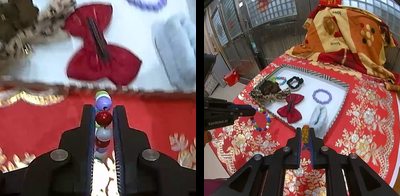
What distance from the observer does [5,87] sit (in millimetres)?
232

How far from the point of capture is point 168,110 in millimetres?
259

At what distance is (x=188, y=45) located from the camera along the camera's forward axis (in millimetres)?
228

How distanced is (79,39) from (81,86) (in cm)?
7.3

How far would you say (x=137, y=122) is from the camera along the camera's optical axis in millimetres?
249

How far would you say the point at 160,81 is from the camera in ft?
0.859

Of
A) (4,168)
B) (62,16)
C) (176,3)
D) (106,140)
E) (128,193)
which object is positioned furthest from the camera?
(176,3)

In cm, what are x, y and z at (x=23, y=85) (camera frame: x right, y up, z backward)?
(-7.7, 1.1, -22.5)

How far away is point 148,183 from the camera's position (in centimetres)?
7.3

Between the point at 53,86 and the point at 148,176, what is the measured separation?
0.157 metres

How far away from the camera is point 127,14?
0.899ft

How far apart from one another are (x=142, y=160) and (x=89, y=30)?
192 millimetres

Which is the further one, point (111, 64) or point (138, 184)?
point (111, 64)

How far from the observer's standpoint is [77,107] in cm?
24.2

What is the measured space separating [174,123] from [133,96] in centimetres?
6.2

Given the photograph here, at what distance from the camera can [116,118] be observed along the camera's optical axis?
0.110 metres

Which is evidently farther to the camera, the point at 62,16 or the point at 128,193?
the point at 62,16

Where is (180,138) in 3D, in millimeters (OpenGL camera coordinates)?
(98, -51, -254)

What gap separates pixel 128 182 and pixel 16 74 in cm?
19.7

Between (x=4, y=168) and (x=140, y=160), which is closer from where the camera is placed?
(x=140, y=160)

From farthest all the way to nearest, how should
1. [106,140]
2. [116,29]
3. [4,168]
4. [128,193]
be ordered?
1. [116,29]
2. [4,168]
3. [106,140]
4. [128,193]

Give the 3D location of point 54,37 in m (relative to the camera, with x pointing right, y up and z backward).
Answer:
(-0.050, 0.069, -0.246)

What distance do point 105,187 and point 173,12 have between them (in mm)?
245
